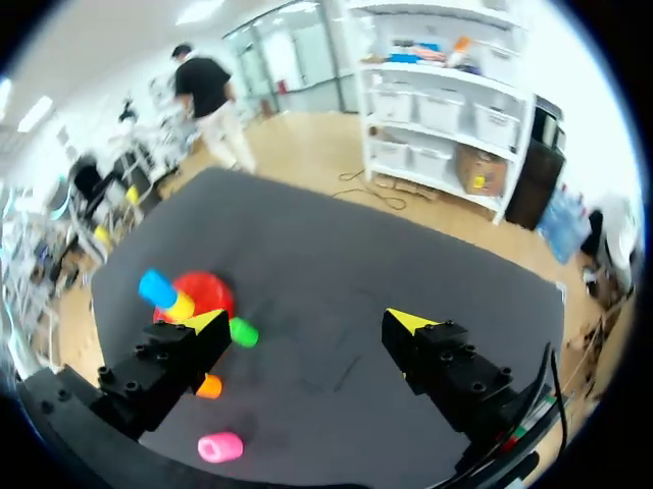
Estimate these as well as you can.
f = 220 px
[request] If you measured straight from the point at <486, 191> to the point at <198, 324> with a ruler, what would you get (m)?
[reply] 1.575 meters
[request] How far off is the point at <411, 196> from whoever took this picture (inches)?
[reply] 56.6 inches
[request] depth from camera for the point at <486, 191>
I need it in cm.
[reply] 105.9 centimeters
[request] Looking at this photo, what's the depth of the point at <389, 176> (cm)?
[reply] 155.1 centimeters
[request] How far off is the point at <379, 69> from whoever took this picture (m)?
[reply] 0.981 meters
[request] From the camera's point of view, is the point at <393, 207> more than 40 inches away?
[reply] Yes
